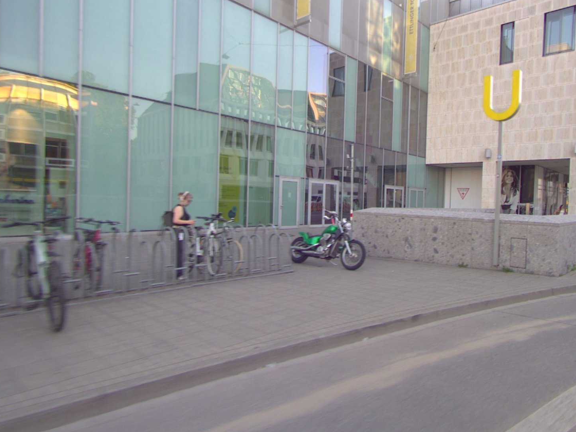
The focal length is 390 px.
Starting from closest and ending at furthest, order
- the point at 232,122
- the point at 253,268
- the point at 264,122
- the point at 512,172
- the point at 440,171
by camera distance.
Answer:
the point at 253,268
the point at 264,122
the point at 512,172
the point at 440,171
the point at 232,122

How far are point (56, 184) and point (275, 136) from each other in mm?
8805

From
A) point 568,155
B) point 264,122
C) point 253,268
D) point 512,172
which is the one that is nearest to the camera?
point 253,268

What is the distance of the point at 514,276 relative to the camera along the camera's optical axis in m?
7.53

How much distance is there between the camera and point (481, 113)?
984 inches

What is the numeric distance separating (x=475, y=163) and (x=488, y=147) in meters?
3.32

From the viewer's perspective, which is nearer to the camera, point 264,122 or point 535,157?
point 264,122

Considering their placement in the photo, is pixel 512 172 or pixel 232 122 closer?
pixel 512 172

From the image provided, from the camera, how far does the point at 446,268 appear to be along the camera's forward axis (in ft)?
28.3

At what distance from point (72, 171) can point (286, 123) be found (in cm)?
918

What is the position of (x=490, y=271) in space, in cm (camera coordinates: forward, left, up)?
(825, -436, -114)

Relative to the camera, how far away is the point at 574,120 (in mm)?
21339

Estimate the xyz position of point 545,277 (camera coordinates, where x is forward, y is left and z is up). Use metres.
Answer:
(7.32, -4.96, -1.15)

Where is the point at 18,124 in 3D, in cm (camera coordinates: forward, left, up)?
(4530, 2966, 975)

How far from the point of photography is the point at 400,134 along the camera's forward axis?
83.1ft

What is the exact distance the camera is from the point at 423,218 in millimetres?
9914

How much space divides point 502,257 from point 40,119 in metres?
51.1

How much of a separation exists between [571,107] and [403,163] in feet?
37.0

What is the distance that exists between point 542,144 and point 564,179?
447 inches

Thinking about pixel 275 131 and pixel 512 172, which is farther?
pixel 512 172

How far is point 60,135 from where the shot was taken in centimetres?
1234

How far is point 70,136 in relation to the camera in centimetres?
1247

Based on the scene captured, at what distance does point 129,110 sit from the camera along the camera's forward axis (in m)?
13.4
